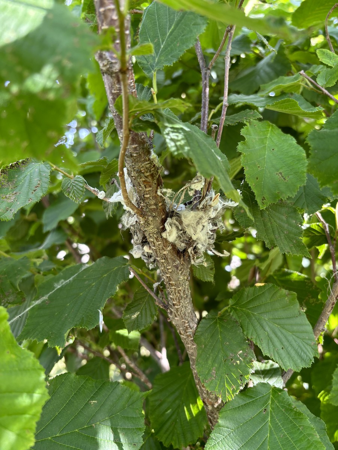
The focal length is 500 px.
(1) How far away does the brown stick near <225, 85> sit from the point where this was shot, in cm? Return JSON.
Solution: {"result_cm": 40.8}
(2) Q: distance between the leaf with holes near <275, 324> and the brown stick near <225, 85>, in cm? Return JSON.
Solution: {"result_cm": 20.8}
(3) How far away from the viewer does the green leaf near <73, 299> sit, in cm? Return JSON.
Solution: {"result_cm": 46.1}
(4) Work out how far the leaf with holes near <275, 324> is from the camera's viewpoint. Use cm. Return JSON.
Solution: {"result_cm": 43.0}
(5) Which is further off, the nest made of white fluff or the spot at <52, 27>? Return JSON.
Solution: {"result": "nest made of white fluff"}
